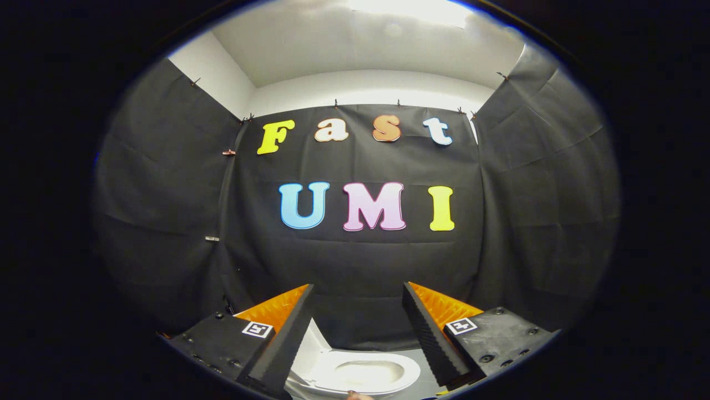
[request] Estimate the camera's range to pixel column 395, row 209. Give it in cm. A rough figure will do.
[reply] 109 centimeters
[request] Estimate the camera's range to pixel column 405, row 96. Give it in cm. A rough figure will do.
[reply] 145 centimeters
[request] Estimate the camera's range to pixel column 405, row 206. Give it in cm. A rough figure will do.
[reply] 109 centimeters
